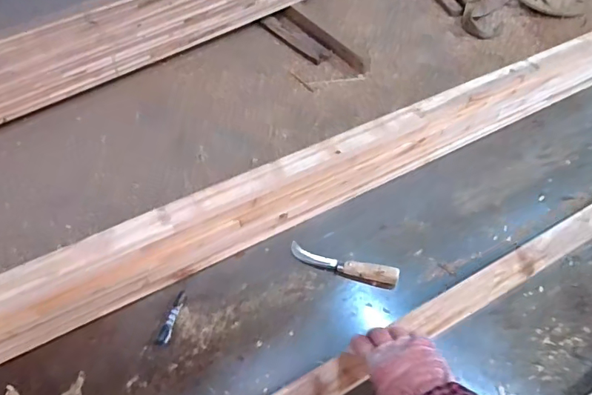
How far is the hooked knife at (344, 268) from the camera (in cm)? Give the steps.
Edges: (291, 252), (398, 280)
True span across the line of sight ≈ 17.5 cm
Span in pixels = √((398 - 291)² + (280 - 252)²) = 111 px
Focal length ≈ 490 px
Distance from the camera = focal length × true span / span in pixels = 490 × 17.5 / 111 = 77.3 cm
